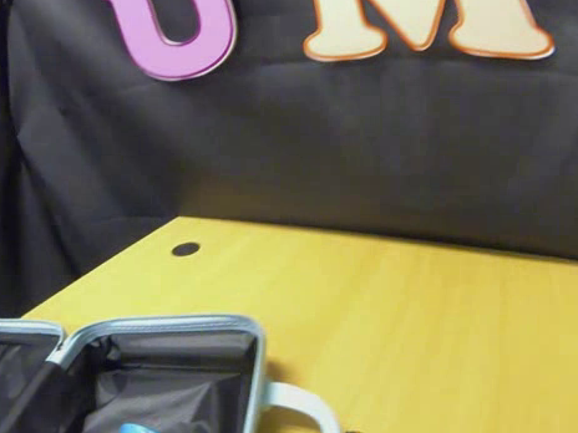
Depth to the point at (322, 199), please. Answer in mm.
741 mm

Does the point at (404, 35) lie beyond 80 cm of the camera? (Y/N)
N

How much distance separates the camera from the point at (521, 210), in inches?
22.9 in

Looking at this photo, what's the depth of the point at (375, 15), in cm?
56.5 cm

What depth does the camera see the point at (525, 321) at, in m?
0.447 m

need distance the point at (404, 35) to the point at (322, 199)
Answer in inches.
14.4 in

